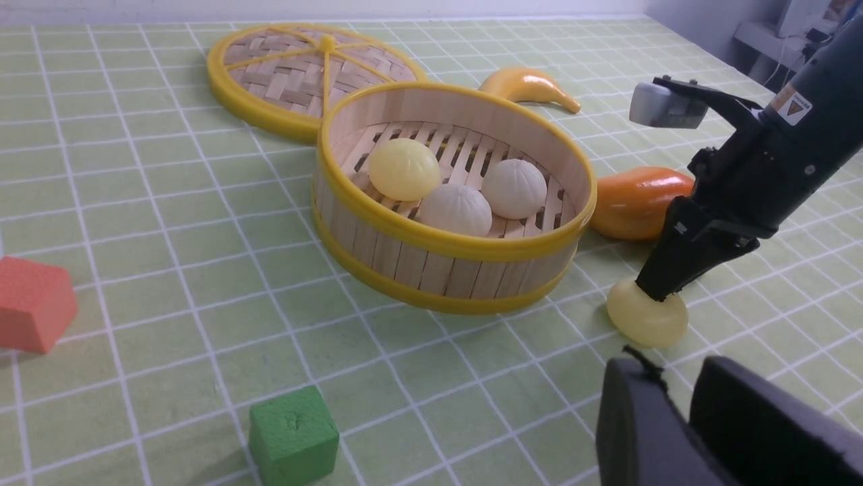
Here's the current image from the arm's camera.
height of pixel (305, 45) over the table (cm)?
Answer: It's 3.3 cm up.
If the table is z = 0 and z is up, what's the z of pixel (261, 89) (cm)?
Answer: Its height is 2.1 cm.
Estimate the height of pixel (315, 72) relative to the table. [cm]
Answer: It's 3.1 cm up.
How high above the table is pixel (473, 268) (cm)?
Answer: Its height is 4.2 cm.
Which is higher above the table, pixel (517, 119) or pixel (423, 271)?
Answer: Pixel (517, 119) is higher.
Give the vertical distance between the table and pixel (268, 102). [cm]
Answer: Its height is 1.9 cm.
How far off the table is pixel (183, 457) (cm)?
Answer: Its height is 0.0 cm.
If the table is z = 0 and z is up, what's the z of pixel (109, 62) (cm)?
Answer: Its height is 0.0 cm.
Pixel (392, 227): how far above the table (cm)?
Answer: It's 5.7 cm up.
